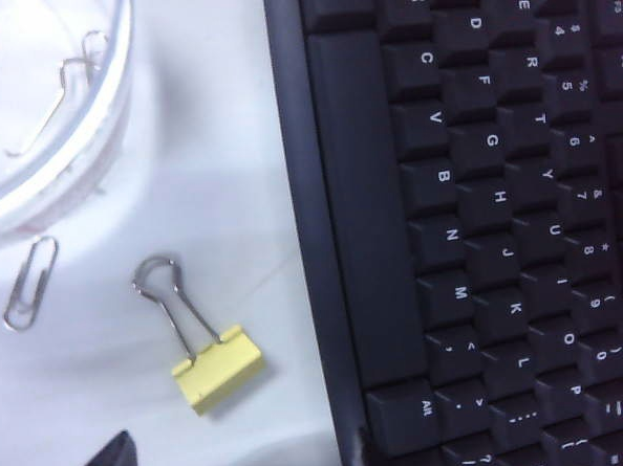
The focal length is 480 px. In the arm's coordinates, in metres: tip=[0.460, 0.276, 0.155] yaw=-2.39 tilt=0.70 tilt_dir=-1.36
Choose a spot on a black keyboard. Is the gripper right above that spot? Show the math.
Black keyboard: pixel (453, 126)
Going straight down, the gripper lands at: (197, 377)
Gap right in the image ≈ 0.079 m
Gap up in the image ≈ 0.081 m
Image right, in the arm's axes = (cos(yaw), sin(yaw)) = (cos(-2.39), sin(-2.39)) = (-0.731, -0.683)
Image up, in the arm's axes = (-sin(yaw), cos(yaw)) = (0.683, -0.731)
Move = gap right × image right + gap up × image up = 0.079 × (-0.731, -0.683) + 0.081 × (0.683, -0.731) = (-0.002, -0.113) m
Target = tip + move = (0.460, 0.276) + (-0.002, -0.113) = (0.458, 0.163) m
Distance to move = √((-0.002)² + (-0.113)²) = 0.113 m
Lined up (within 0.02 m)? 0.113 ≥ 0.02, so no
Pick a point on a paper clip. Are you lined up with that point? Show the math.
Paper clip: pixel (18, 308)
Going straight down, the gripper lands at: (197, 377)
Gap right in the image ≈ -0.049 m
Gap up in the image ≈ 0.021 m
Image right, in the arm's axes = (cos(yaw), sin(yaw)) = (cos(-2.39), sin(-2.39)) = (-0.731, -0.683)
Image up, in the arm's axes = (-sin(yaw), cos(yaw)) = (0.683, -0.731)
Move = gap right × image right + gap up × image up = -0.049 × (-0.731, -0.683) + 0.021 × (0.683, -0.731) = (0.050, 0.018) m
Target = tip + move = (0.460, 0.276) + (0.050, 0.018) = (0.510, 0.294) m
Distance to move = √(0.050² + 0.018²) = 0.053 m
Lined up (within 0.02 m)? 0.053 ≥ 0.02, so no
